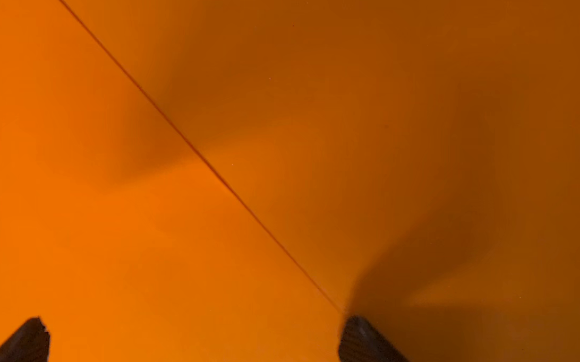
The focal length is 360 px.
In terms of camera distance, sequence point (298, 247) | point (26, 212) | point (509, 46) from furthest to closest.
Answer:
point (26, 212) → point (298, 247) → point (509, 46)

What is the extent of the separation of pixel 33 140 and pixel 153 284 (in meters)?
0.075

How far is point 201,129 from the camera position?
11.1 centimetres

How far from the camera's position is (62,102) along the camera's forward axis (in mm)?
120

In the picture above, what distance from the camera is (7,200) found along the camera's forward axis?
13.5cm

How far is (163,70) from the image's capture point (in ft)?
0.359

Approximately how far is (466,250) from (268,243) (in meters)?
0.049

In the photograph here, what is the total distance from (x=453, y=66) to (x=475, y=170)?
0.075ft

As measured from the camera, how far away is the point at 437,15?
0.089m

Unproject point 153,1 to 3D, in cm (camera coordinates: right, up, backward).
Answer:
(-4.4, 5.5, -10.5)

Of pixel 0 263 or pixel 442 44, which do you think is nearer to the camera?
pixel 442 44

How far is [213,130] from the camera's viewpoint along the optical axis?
110mm

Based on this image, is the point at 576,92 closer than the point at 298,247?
Yes

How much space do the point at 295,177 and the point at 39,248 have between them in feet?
0.377

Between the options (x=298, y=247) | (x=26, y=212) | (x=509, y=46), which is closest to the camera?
(x=509, y=46)

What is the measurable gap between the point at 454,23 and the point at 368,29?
18mm

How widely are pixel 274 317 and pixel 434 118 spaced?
0.069 m

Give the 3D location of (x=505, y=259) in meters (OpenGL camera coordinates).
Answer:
(0.047, -0.016, -0.100)

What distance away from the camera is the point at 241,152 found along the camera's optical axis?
0.360 feet

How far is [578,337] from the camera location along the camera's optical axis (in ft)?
0.335

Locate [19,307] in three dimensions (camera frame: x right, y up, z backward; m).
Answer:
(-0.122, -0.055, -0.145)

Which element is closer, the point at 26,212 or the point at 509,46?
the point at 509,46

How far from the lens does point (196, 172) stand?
4.50 inches
